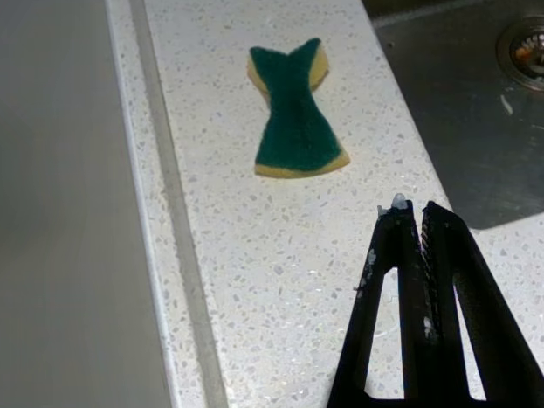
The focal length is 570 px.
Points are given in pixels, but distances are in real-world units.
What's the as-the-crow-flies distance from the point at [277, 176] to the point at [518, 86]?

41.9 cm

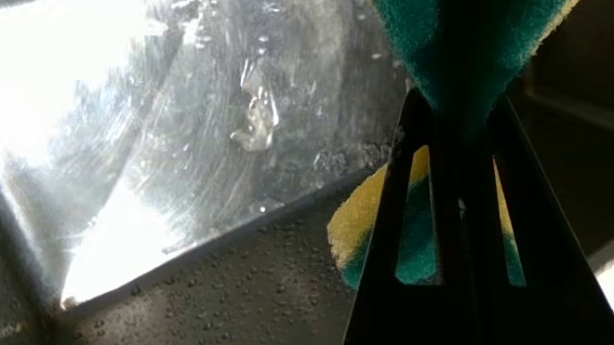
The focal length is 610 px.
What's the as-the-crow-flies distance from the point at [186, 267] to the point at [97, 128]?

12.5 cm

